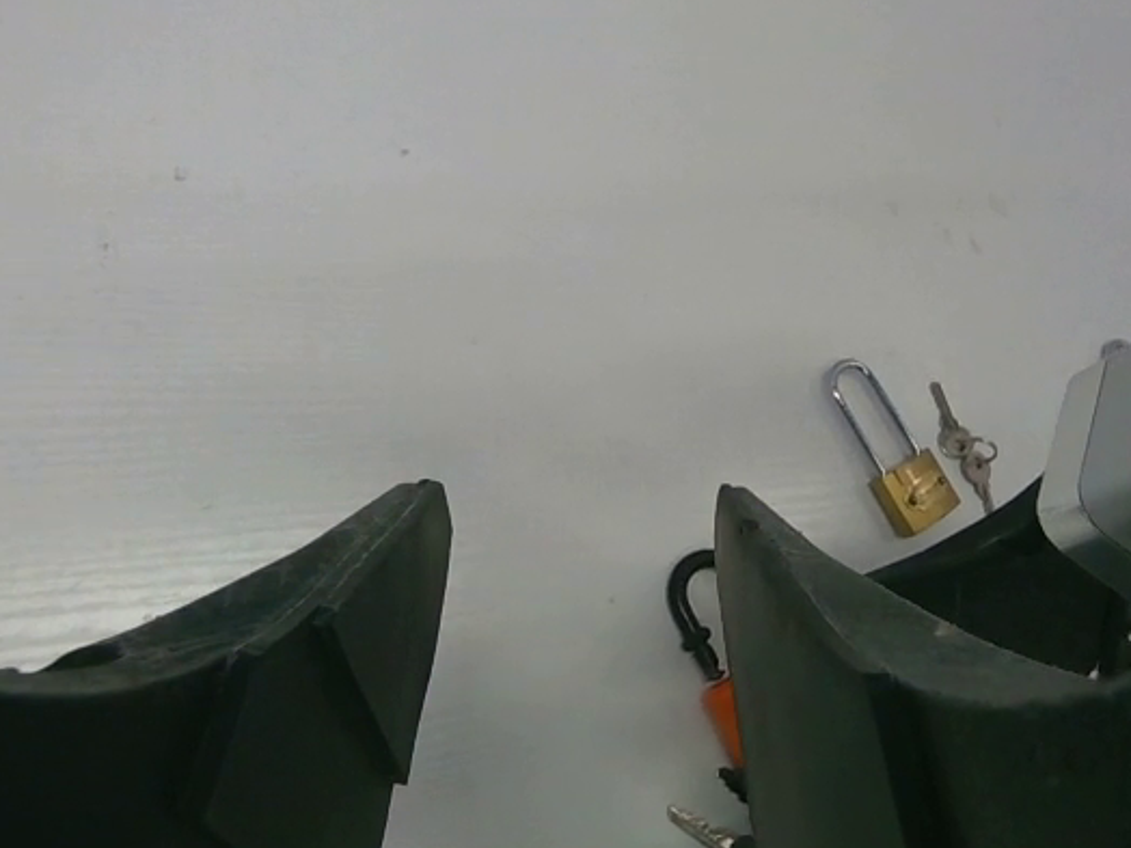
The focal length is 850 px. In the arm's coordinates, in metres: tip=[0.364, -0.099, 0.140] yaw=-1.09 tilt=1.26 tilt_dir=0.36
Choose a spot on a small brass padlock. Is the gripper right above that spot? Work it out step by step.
Small brass padlock: pixel (903, 473)
Going straight down, the gripper lands at: (445, 591)
Error right in the picture ~ 0.173 m
Error up in the picture ~ 0.053 m
Picture right, in the arm's axes = (cos(yaw), sin(yaw)) = (cos(-1.09), sin(-1.09)) = (0.462, -0.887)
Picture up, in the arm's axes = (-sin(yaw), cos(yaw)) = (0.887, 0.462)
Move = error right * picture right + error up * picture up = 0.173 * (0.462, -0.887) + 0.053 * (0.887, 0.462) = (0.127, -0.129) m
Target = tip + move = (0.364, -0.099) + (0.127, -0.129) = (0.491, -0.228) m
Length of the move = sqrt(0.127**2 + (-0.129)**2) = 0.181 m
Lined up (within 0.02 m)? 0.181 >= 0.02, so no
